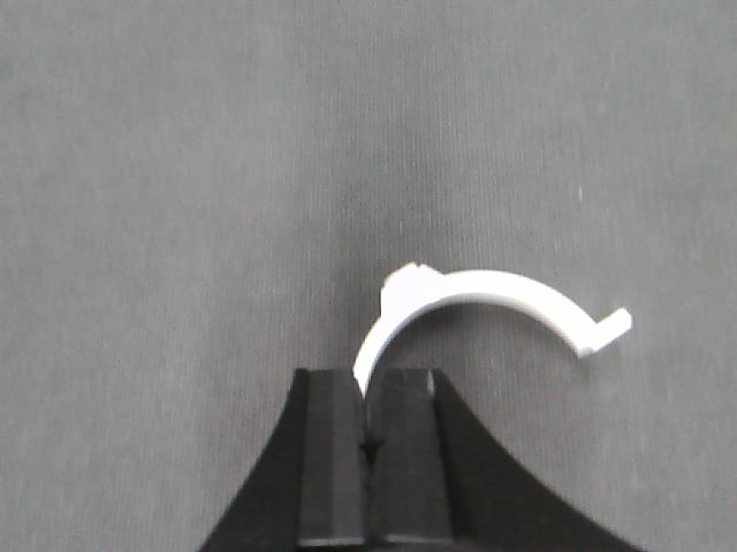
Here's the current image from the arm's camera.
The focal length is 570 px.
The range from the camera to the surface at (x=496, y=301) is 270 mm.
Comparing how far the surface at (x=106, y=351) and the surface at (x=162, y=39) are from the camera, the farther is the surface at (x=162, y=39).
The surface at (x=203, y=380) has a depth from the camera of 264 mm.
